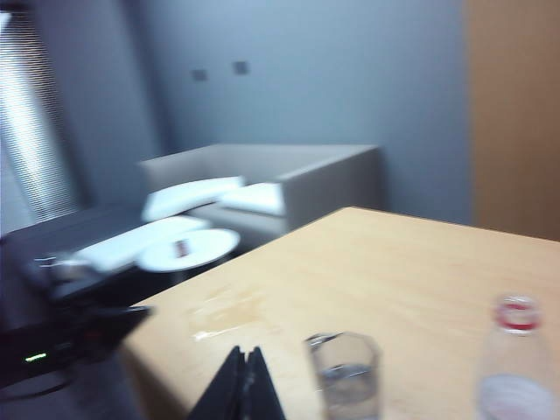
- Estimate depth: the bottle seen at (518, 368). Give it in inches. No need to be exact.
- 12 inches.
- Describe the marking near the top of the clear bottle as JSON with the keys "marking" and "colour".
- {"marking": "ring around the neck", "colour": "red"}
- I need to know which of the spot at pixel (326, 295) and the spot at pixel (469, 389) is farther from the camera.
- The spot at pixel (326, 295).
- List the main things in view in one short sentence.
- There is a wooden table with a clear glass and a clear bottle on it, and a grey sofa with light cushions and a round white table behind.
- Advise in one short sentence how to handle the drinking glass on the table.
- Grip it gently around its sides and keep it upright, since it is breakable and may hold liquid.
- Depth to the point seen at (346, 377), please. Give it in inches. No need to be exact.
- 18 inches.
